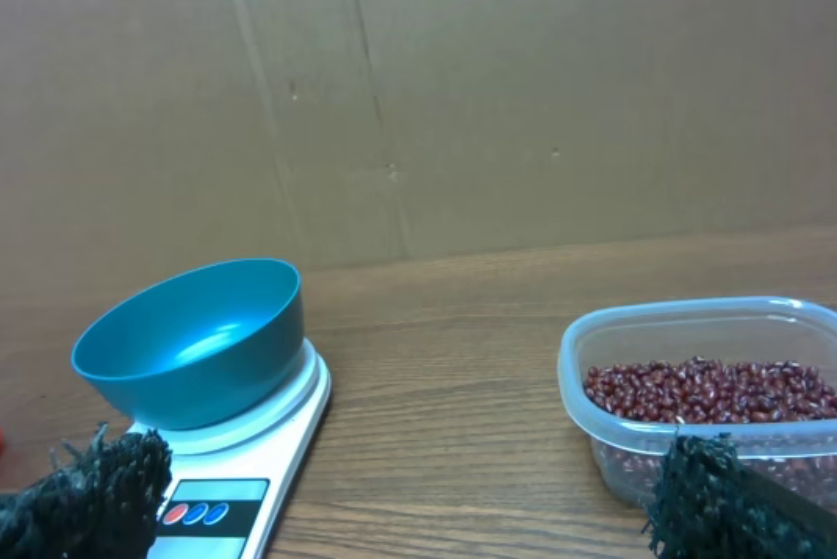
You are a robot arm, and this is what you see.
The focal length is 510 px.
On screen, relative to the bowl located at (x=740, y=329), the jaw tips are lower.
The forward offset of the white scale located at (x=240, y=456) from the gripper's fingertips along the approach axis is 0.189 meters.
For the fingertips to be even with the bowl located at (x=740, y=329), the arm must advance 0.202 meters.
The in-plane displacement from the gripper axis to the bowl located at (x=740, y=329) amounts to 0.200 meters to the right and 0.091 meters down.
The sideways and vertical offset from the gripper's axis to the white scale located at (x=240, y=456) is 0.122 meters to the left and 0.184 meters down.
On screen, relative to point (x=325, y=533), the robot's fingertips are higher.
